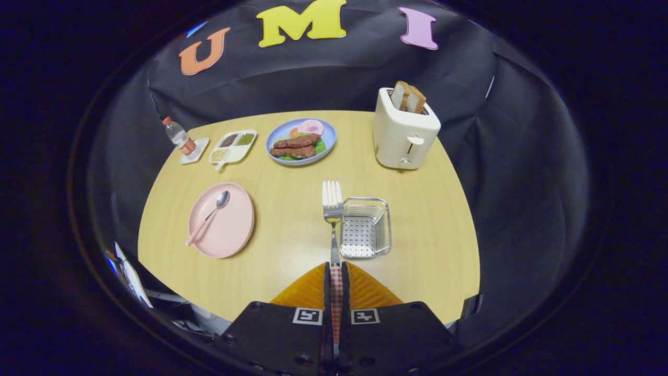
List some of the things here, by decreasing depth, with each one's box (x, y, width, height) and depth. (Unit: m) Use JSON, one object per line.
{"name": "blue oval plate", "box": [266, 118, 71, 48], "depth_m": 0.473}
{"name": "white compartment tray", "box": [209, 130, 48, 34], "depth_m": 0.439}
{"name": "brown meat", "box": [273, 134, 47, 15], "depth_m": 0.422}
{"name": "brown meat", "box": [270, 146, 46, 13], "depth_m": 0.411}
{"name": "spoon", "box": [185, 190, 45, 56], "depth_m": 0.353}
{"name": "white toaster", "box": [373, 88, 67, 81], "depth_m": 0.328}
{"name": "pink plate", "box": [188, 183, 66, 75], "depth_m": 0.320}
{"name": "bread slice", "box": [390, 80, 21, 31], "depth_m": 0.319}
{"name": "metal wire basket", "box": [340, 197, 51, 61], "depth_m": 0.316}
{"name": "bread slice", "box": [406, 85, 20, 29], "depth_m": 0.305}

